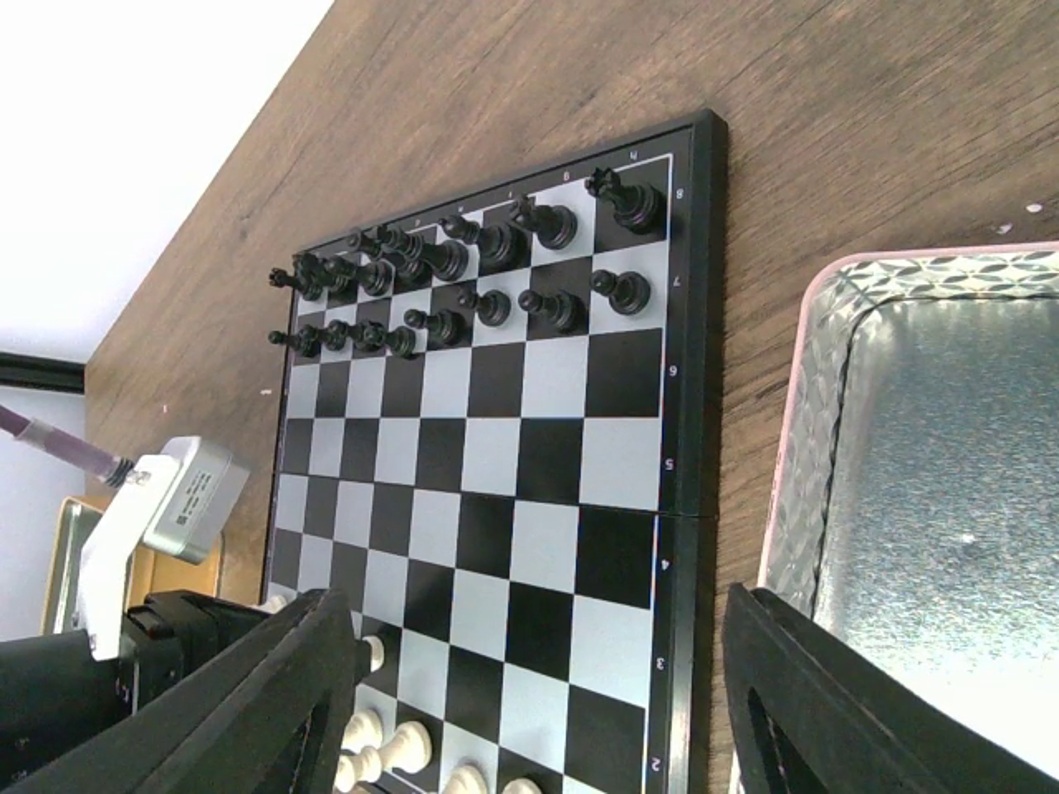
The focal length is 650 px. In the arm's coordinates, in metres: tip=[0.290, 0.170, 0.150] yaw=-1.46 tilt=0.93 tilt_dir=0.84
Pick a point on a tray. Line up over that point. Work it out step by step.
Tray: pixel (914, 536)
Spot straight below the gripper: (826, 582)
Error right in the picture ≈ 0.023 m
Error up in the picture ≈ 0.014 m
Picture right, in the arm's axes = (cos(yaw), sin(yaw)) = (cos(-1.46), sin(-1.46)) = (0.111, -0.994)
Picture up, in the arm's axes = (-sin(yaw), cos(yaw)) = (0.994, 0.111)
Move = error right × picture right + error up × picture up = 0.023 × (0.111, -0.994) + 0.014 × (0.994, 0.111) = (0.016, -0.021) m
New position = tip + move = (0.290, 0.170) + (0.016, -0.021) = (0.306, 0.149) m
Length of the move = √(0.016² + (-0.021)²) = 0.026 m
Lined up before moving (within 0.02 m)? 0.026 ≥ 0.02, so no
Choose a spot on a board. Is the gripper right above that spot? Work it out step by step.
Board: pixel (502, 488)
Spot straight below the gripper: (826, 582)
Error right in the picture ≈ -0.122 m
Error up in the picture ≈ 0.032 m
Picture right, in the arm's axes = (cos(yaw), sin(yaw)) = (cos(-1.46), sin(-1.46)) = (0.111, -0.994)
Picture up, in the arm's axes = (-sin(yaw), cos(yaw)) = (0.994, 0.111)
Move = error right × picture right + error up × picture up = -0.122 × (0.111, -0.994) + 0.032 × (0.994, 0.111) = (0.018, 0.125) m
New position = tip + move = (0.290, 0.170) + (0.018, 0.125) = (0.308, 0.295) m
Length of the move = √(0.018² + 0.125²) = 0.126 m
Lined up (within 0.02 m)? 0.126 ≥ 0.02, so no
